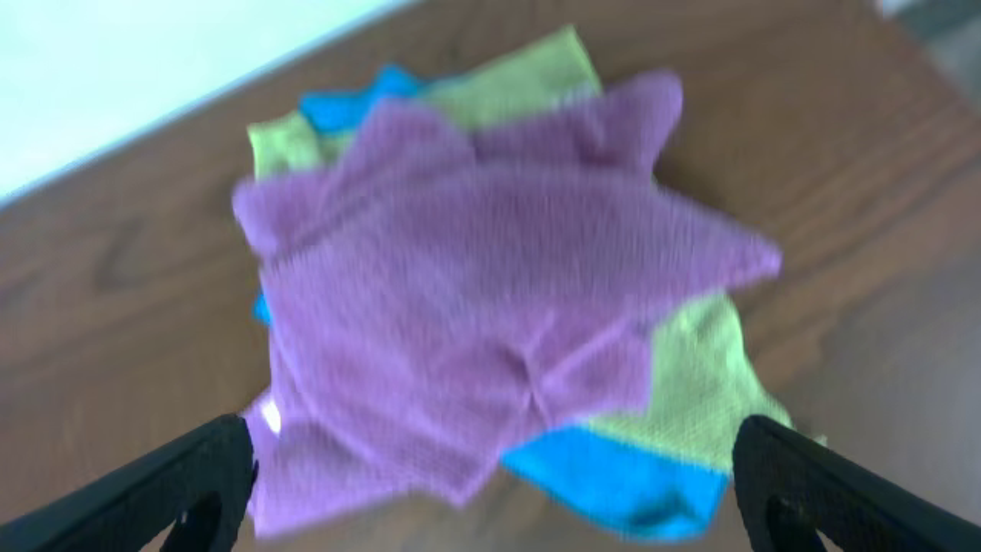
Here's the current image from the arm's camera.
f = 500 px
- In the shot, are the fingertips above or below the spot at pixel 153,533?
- above
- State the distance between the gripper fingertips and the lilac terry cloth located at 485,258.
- 14cm
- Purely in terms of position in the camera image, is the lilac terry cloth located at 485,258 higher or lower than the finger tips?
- higher
